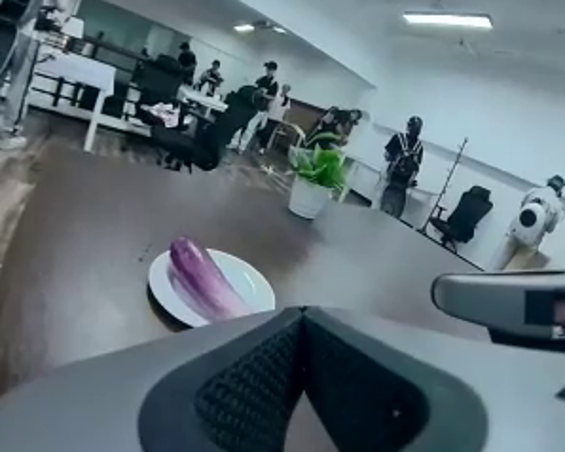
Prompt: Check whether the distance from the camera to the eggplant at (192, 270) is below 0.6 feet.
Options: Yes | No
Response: No

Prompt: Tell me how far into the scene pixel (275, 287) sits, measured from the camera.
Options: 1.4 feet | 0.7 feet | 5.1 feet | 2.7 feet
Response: 1.4 feet

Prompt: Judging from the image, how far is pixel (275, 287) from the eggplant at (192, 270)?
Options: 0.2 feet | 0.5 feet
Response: 0.5 feet

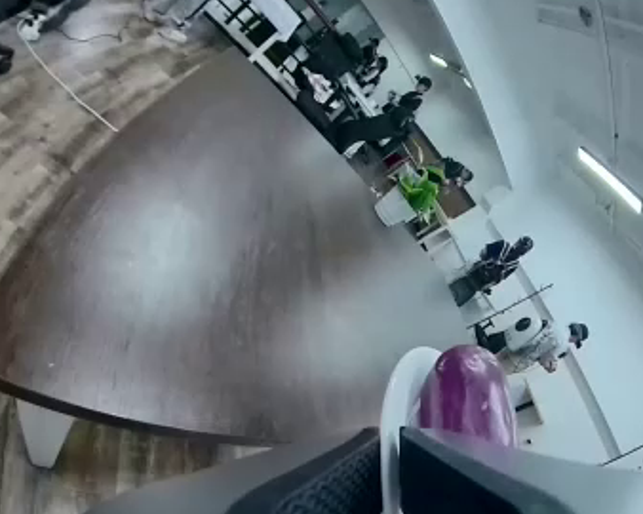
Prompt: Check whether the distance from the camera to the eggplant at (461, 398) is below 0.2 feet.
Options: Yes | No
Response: No

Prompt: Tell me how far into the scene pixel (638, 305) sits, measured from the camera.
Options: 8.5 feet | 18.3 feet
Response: 8.5 feet

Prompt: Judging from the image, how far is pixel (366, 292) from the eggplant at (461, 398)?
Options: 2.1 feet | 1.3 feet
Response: 1.3 feet

